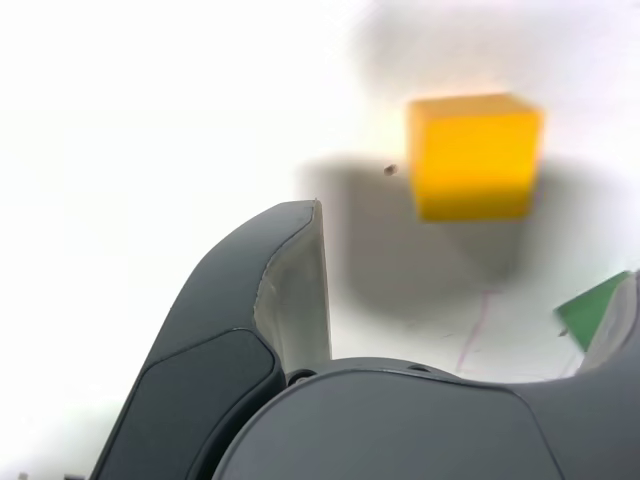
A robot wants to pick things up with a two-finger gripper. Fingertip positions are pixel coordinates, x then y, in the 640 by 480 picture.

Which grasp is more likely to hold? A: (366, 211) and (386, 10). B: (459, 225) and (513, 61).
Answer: B

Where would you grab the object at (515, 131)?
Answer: [[450, 225], [468, 59]]

